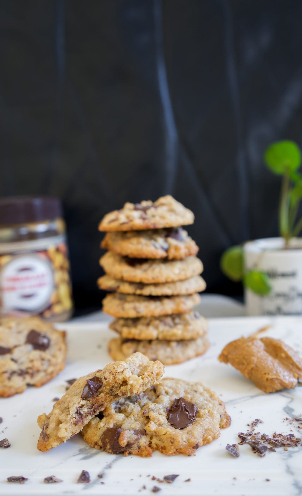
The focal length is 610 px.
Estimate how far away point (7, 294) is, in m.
0.503
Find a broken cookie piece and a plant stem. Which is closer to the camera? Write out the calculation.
Broken cookie piece: pixel (95, 397), depth: about 33.2 cm
Plant stem: pixel (284, 207), depth: about 55.4 cm
Depths: 33.2 < 55.4
Closer: broken cookie piece
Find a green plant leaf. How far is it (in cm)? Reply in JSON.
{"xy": [283, 157], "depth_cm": 52.5}
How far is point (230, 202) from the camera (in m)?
0.604
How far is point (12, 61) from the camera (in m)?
0.581
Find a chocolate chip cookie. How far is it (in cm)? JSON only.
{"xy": [159, 421], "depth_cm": 33.2}
